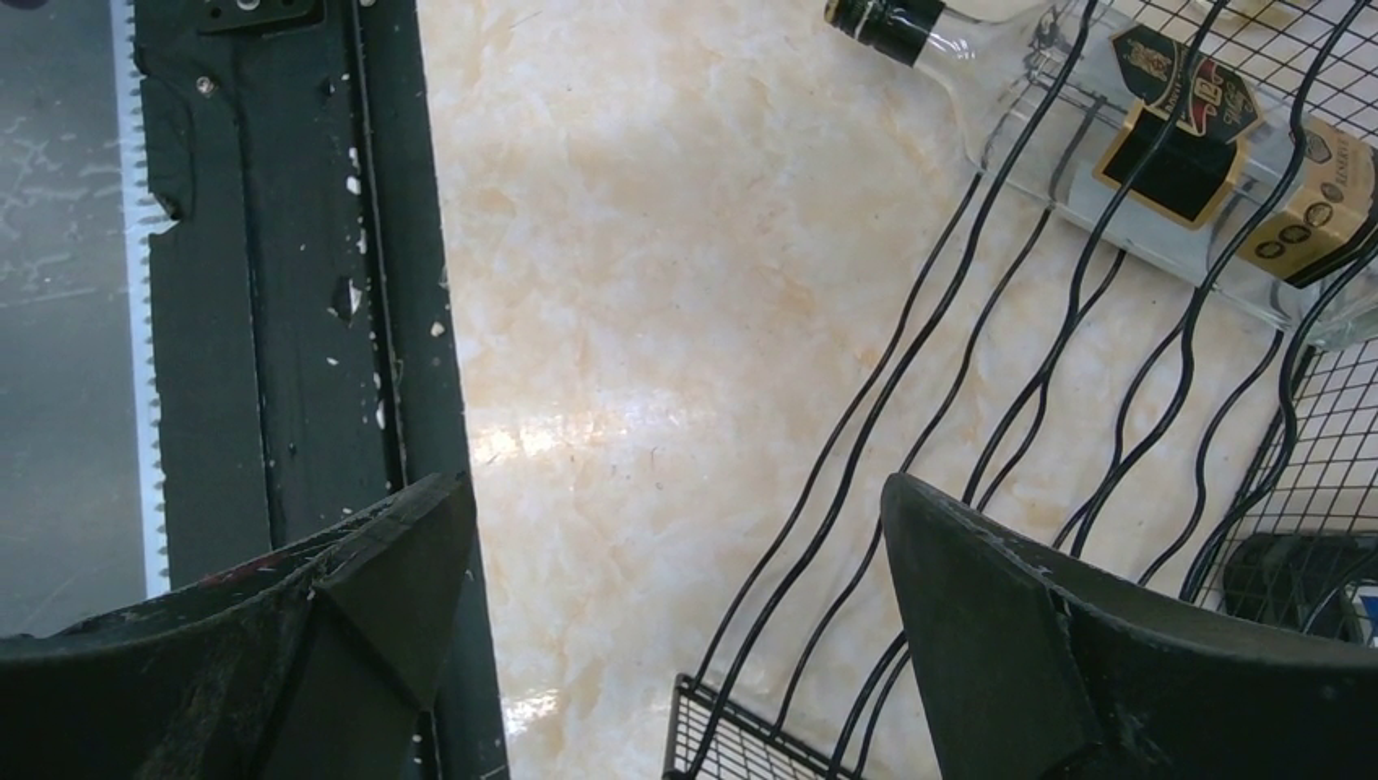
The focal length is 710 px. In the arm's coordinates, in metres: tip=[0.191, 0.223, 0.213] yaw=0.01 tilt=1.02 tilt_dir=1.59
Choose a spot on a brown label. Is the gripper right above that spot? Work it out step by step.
Brown label: pixel (1304, 242)
Spot straight below the gripper: (682, 497)
Offset right in the picture ~ 0.254 m
Offset up in the picture ~ 0.101 m
Picture right, in the arm's axes = (cos(yaw), sin(yaw)) = (cos(0.01), sin(0.01)) = (1.000, 0.010)
Picture up, in the arm's axes = (-sin(yaw), cos(yaw)) = (-0.010, 1.000)
Move = offset right * picture right + offset up * picture up = 0.254 * (1.000, 0.010) + 0.101 * (-0.010, 1.000) = (0.253, 0.104) m
Goal = tip + move = (0.191, 0.223) + (0.253, 0.104) = (0.444, 0.327) m
Length of the move = sqrt(0.253**2 + 0.104**2) = 0.274 m
Lined up (within 0.02 m)? 0.274 >= 0.02, so no
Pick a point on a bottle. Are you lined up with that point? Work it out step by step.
Bottle: pixel (1208, 179)
Spot straight below the gripper: (682, 497)
Offset right in the picture ~ 0.213 m
Offset up in the picture ~ 0.127 m
Picture right, in the arm's axes = (cos(yaw), sin(yaw)) = (cos(0.01), sin(0.01)) = (1.000, 0.010)
Picture up, in the arm's axes = (-sin(yaw), cos(yaw)) = (-0.010, 1.000)
Move = offset right * picture right + offset up * picture up = 0.213 * (1.000, 0.010) + 0.127 * (-0.010, 1.000) = (0.212, 0.129) m
Goal = tip + move = (0.191, 0.223) + (0.212, 0.129) = (0.403, 0.352) m
Length of the move = sqrt(0.212**2 + 0.129**2) = 0.248 m
Lined up (within 0.02 m)? 0.248 >= 0.02, so no
